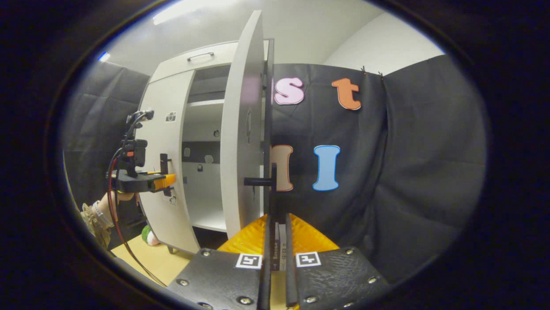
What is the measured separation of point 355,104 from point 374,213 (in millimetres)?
731

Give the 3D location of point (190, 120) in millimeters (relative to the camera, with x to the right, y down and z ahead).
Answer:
(-407, -189, 577)

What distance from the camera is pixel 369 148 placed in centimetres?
63.5

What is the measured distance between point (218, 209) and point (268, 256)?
551 millimetres

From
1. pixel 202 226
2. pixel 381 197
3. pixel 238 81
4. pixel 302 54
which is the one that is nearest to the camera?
pixel 238 81

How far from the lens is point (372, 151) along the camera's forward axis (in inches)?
24.97

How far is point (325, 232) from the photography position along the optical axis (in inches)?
26.37

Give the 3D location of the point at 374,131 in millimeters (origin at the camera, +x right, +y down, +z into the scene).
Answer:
(552, -150, 633)

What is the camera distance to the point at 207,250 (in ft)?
0.20

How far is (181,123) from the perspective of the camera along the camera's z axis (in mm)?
273

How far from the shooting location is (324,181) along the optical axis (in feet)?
2.16

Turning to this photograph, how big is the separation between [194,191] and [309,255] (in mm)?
756

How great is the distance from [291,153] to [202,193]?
1.709 feet

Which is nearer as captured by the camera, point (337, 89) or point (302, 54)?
point (337, 89)

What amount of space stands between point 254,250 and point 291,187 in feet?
2.07

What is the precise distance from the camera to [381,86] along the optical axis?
63.8cm

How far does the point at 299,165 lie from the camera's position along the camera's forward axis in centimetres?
68.4

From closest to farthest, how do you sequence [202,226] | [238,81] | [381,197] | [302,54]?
[238,81] → [202,226] → [381,197] → [302,54]

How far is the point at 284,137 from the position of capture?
0.70m

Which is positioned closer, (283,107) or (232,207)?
(232,207)

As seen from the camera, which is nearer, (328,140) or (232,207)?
(232,207)

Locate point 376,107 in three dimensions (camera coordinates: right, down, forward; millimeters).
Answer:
(603, -322, 639)

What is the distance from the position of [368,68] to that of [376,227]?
125.7cm
